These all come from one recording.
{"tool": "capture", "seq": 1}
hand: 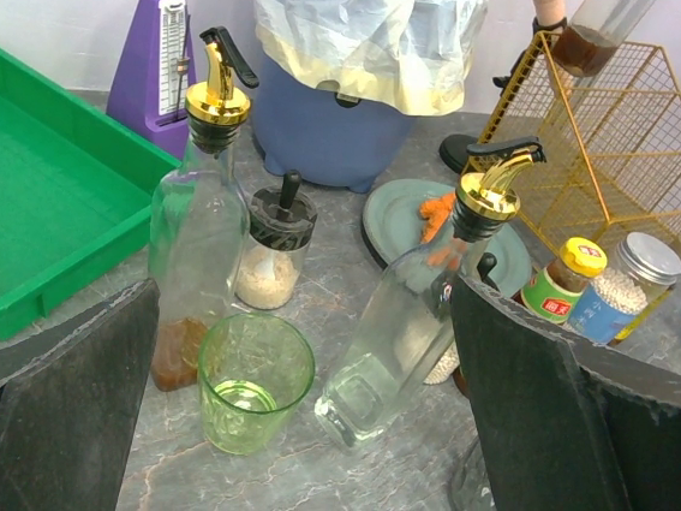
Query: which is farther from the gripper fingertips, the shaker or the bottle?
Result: shaker
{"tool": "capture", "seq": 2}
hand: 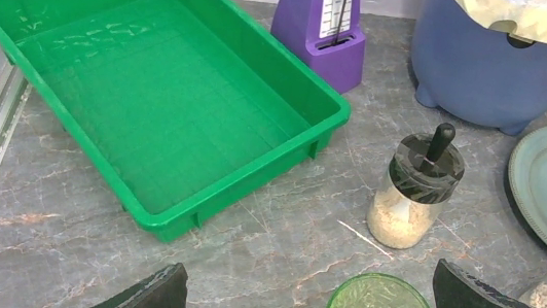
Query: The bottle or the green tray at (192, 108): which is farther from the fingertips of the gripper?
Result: green tray
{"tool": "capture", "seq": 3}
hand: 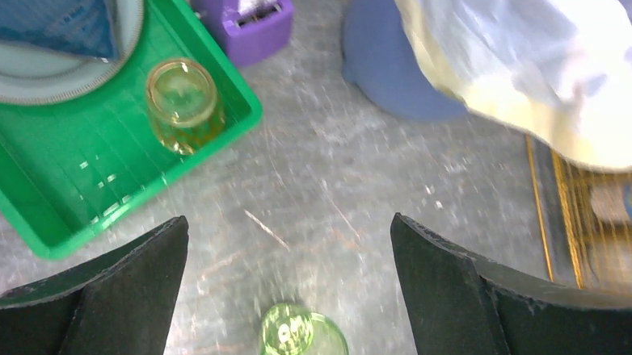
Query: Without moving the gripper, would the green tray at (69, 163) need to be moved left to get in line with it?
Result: nope
